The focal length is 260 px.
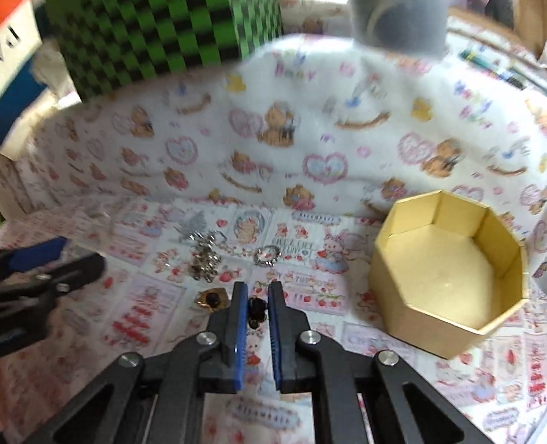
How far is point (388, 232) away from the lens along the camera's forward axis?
0.589 ft

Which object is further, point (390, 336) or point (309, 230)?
point (309, 230)

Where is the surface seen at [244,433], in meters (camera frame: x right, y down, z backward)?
(-0.014, 0.119, -0.105)

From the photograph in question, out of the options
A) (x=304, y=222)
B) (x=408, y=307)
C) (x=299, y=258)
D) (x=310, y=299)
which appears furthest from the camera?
(x=304, y=222)

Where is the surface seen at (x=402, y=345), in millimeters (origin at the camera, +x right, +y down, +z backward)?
(84, 79, -134)

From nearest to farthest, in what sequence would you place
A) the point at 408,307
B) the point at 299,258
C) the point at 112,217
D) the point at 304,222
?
the point at 408,307, the point at 299,258, the point at 304,222, the point at 112,217

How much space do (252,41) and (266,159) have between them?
0.096 meters

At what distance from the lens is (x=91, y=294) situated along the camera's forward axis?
0.177 metres

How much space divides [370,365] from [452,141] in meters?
0.160

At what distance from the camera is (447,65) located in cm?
11.7

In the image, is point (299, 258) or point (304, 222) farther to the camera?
point (304, 222)

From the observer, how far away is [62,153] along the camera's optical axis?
25.6 centimetres

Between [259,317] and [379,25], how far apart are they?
19.7 centimetres

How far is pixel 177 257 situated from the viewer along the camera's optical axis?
0.673 feet

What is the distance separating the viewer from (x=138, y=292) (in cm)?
18.1

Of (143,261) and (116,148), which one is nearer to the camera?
(143,261)

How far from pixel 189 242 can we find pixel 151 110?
12.5cm

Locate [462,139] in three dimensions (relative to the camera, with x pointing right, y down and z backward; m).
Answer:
(0.136, -0.058, -0.136)

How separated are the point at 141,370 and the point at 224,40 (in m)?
0.164

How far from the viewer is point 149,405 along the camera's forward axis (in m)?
0.056

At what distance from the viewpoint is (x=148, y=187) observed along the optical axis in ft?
0.867

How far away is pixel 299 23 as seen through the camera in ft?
0.642

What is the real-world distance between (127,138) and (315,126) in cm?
18.5
